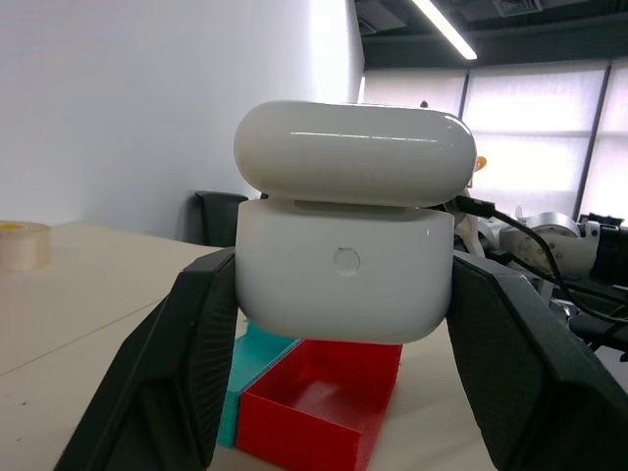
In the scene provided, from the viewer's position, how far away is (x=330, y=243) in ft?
0.278

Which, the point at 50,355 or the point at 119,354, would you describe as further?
the point at 50,355

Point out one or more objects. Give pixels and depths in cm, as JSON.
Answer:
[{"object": "case", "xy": [343, 286], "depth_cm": 8.5}]

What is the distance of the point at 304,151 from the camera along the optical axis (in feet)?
0.252

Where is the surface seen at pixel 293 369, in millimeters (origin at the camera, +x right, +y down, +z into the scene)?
(-15, 108, 313)

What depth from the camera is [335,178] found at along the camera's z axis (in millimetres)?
78

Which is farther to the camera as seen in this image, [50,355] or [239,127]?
[50,355]

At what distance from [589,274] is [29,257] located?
688 millimetres

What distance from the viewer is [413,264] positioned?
3.32 inches

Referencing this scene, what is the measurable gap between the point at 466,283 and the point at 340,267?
0.028 metres

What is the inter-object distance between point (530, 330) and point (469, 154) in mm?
36

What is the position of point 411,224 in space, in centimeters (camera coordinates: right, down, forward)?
(2.2, -0.3, 8.4)

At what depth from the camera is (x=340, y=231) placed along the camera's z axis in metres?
0.085

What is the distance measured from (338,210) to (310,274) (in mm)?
16

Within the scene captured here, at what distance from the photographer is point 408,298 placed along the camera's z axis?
3.30 inches

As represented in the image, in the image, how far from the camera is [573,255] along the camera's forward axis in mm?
353

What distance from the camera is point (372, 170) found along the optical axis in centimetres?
7.7

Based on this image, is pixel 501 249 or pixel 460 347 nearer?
pixel 460 347
